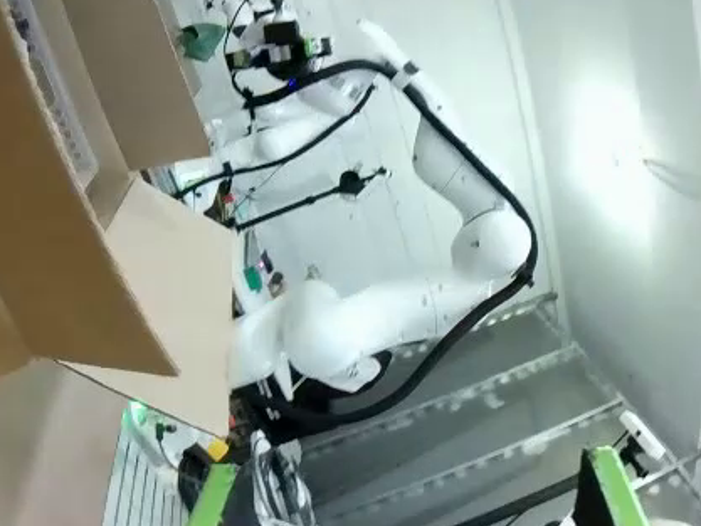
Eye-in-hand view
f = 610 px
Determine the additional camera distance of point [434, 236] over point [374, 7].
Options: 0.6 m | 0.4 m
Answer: 0.6 m
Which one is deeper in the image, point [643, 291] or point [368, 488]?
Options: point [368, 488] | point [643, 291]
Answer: point [368, 488]
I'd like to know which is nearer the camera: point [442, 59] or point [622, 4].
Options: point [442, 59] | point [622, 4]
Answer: point [622, 4]
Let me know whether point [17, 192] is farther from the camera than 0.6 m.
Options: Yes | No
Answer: No
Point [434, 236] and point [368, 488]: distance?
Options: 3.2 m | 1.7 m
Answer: 1.7 m
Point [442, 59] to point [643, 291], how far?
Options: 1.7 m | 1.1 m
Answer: 1.7 m
